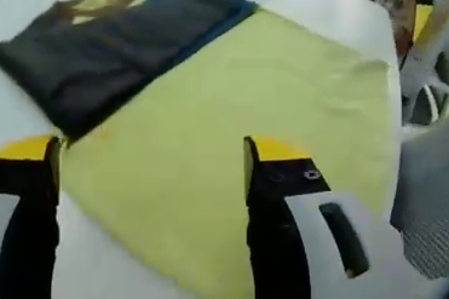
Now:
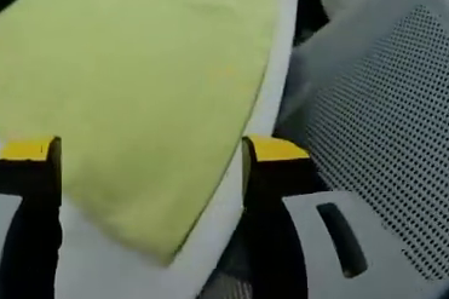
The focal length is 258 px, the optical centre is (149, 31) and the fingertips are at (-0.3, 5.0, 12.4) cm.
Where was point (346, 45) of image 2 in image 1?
out of view
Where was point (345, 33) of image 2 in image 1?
[448, 140]
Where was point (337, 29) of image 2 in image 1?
[441, 135]
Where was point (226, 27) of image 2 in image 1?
[356, 134]
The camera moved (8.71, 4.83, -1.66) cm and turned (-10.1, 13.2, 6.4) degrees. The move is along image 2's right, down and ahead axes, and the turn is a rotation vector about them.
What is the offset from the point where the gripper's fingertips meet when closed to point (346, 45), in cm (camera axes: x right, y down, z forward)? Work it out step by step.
Match in image 1: out of view, so can't triangulate
Estimated depth ~ 17.5 cm
Right of the camera ~ 17.1 cm
Down from the camera ~ 1.3 cm
From the fingertips = (right, down, depth) - fingertips = (17.1, 1.3, 17.5) - (-0.3, 5.0, 12.4) = (17.4, -3.7, 5.1) cm
Between the fingers? no
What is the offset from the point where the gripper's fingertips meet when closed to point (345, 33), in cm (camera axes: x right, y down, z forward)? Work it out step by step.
Match in image 1: (448, 140)
Lens distortion: too large to triangulate
Estimated depth ~ 18.6 cm
Right of the camera ~ 17.9 cm
Down from the camera ~ 0.2 cm
From the fingertips = (right, down, depth) - fingertips = (17.9, 0.2, 18.6) - (-0.3, 5.0, 12.4) = (18.2, -4.8, 6.2) cm
Between the fingers? no
